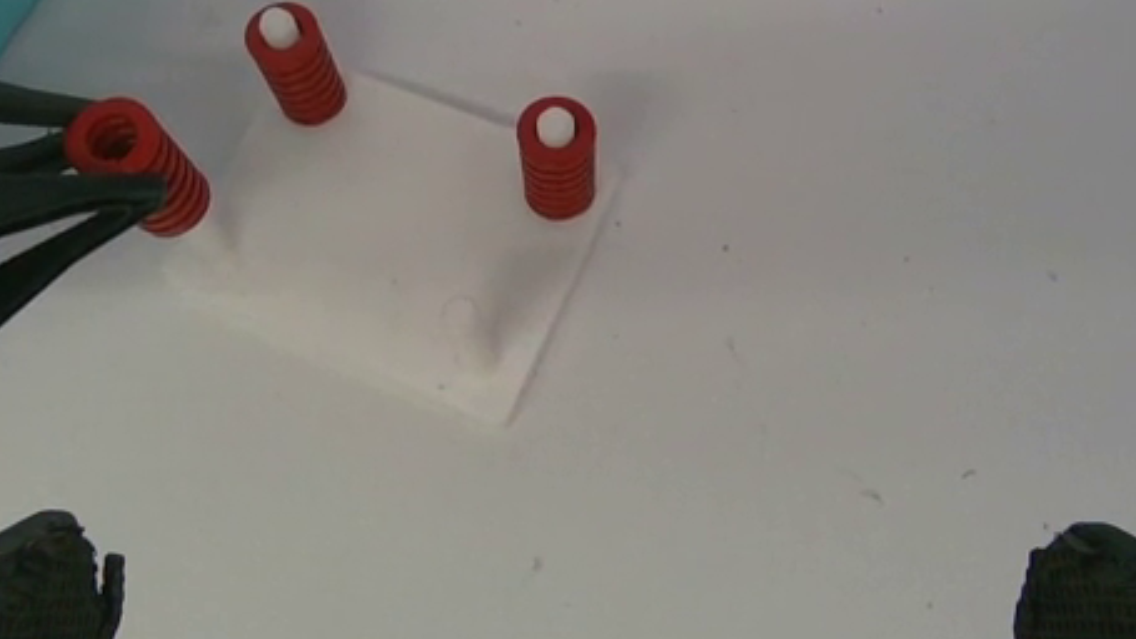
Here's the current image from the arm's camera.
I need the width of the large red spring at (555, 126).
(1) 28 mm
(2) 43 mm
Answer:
(1)
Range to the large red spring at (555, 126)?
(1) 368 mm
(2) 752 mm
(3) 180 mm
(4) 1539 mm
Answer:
(1)
